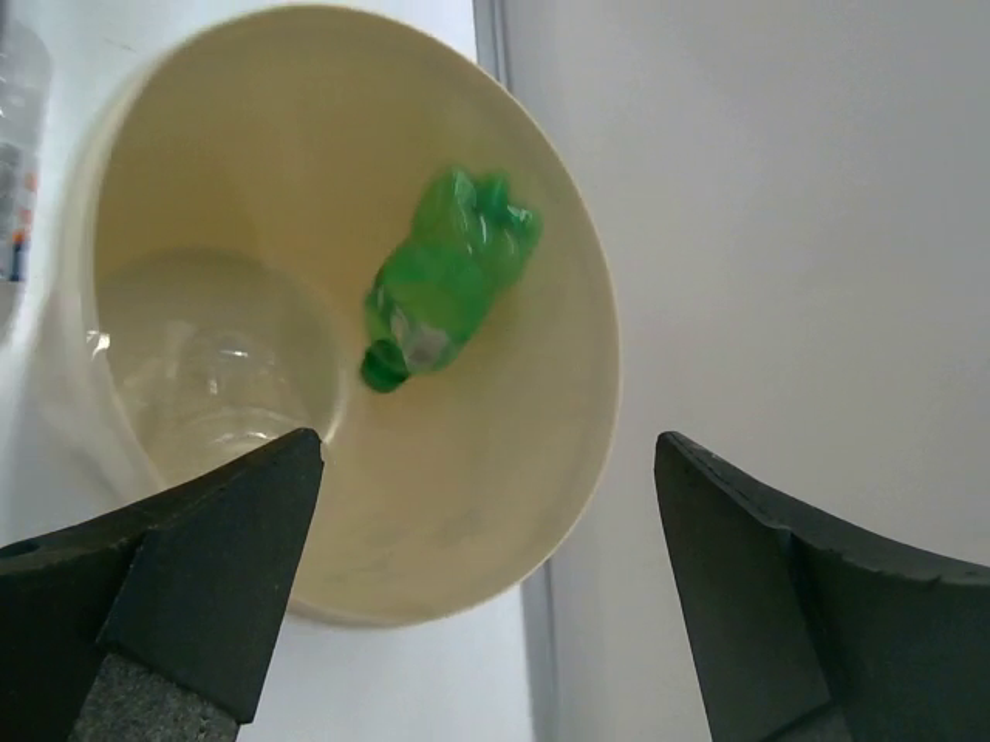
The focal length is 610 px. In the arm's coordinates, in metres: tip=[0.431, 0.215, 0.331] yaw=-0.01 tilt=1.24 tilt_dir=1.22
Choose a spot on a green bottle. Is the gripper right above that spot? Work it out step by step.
Green bottle: at (441, 280)
Where the gripper would land: (140, 479)
Offset right in the image ≈ 0.082 m
Offset up in the image ≈ 0.101 m
Image right, in the arm's axes = (cos(yaw), sin(yaw)) = (cos(-0.01), sin(-0.01)) = (1.000, -0.010)
Image up, in the arm's axes = (-sin(yaw), cos(yaw)) = (0.010, 1.000)
Move = offset right × image right + offset up × image up = 0.082 × (1.000, -0.010) + 0.101 × (0.010, 1.000) = (0.083, 0.100) m
New position = tip + move = (0.431, 0.215) + (0.083, 0.100) = (0.514, 0.315) m
Distance to move = √(0.083² + 0.100²) = 0.130 m
Lined up (within 0.02 m)? 0.130 ≥ 0.02, so no
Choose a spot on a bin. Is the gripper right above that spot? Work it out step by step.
Bin: at (594, 385)
Where the gripper would land: (140, 479)
Offset right in the image ≈ 0.150 m
Offset up in the image ≈ 0.048 m
Image right, in the arm's axes = (cos(yaw), sin(yaw)) = (cos(-0.01), sin(-0.01)) = (1.000, -0.010)
Image up, in the arm's axes = (-sin(yaw), cos(yaw)) = (0.010, 1.000)
Move = offset right × image right + offset up × image up = 0.150 × (1.000, -0.010) + 0.048 × (0.010, 1.000) = (0.150, 0.046) m
New position = tip + move = (0.431, 0.215) + (0.150, 0.046) = (0.581, 0.261) m
Distance to move = √(0.150² + 0.046²) = 0.157 m
Lined up (within 0.02 m)? 0.157 ≥ 0.02, so no
